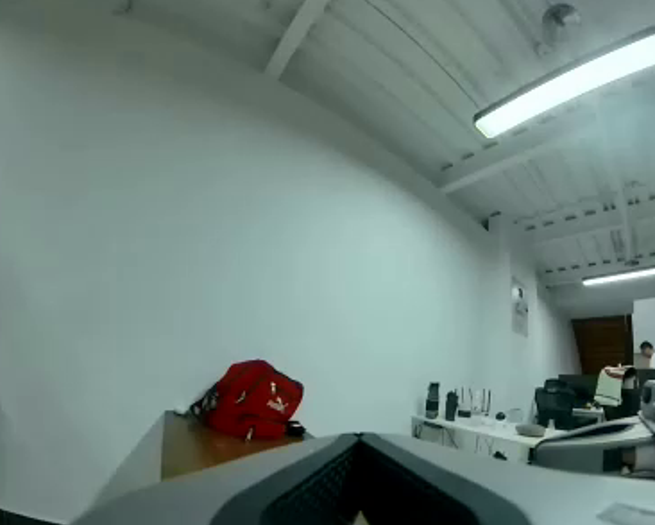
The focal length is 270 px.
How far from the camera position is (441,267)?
83.87 inches

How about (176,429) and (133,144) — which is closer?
(176,429)

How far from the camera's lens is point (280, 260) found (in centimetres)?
140.4

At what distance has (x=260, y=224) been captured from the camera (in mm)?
1393

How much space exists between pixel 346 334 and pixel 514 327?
193.8 centimetres

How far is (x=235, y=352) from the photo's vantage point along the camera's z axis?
3.846 ft

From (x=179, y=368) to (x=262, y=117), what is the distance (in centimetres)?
142.2

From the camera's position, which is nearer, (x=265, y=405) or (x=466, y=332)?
(x=265, y=405)

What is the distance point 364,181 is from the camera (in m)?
1.869

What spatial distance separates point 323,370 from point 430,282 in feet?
3.719

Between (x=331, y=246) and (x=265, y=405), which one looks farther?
(x=331, y=246)

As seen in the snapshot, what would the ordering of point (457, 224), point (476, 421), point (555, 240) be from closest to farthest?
point (476, 421) < point (457, 224) < point (555, 240)

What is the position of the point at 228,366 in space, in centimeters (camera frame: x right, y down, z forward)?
(-45.9, 45.9, 113.7)

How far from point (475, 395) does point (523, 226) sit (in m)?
2.207

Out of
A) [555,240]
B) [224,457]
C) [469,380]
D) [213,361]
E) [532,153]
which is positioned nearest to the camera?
[224,457]

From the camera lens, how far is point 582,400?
7.633 feet

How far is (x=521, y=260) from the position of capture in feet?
8.871

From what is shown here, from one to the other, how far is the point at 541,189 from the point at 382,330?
2238 mm

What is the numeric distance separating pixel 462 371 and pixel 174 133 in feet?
8.531

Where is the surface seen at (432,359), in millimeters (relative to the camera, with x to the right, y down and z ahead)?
(782, 711, 1835)

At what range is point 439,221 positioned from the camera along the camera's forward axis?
227.4 cm

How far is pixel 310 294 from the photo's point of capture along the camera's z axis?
1.444 meters

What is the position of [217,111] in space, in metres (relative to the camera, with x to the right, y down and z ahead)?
(-0.608, -0.841, 1.403)
